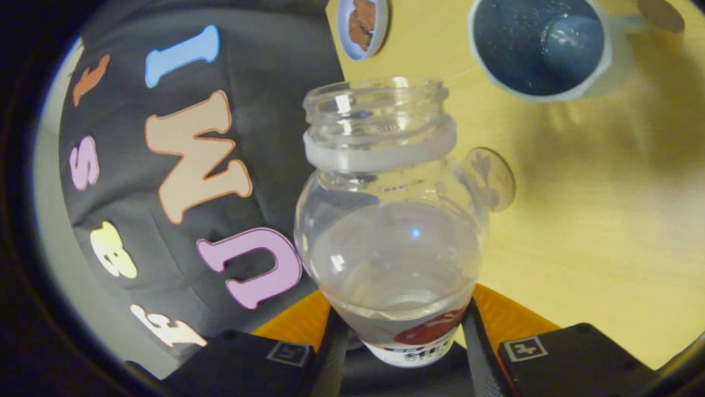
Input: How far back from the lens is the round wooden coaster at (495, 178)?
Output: Around 25.7 cm
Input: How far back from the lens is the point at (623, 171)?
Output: Around 10.8 cm
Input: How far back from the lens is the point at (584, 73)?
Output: Around 9.5 cm
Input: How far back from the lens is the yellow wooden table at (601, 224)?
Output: Around 14.5 cm
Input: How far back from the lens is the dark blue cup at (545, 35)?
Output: Around 10.6 cm
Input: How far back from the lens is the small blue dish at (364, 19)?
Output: Around 32.8 cm
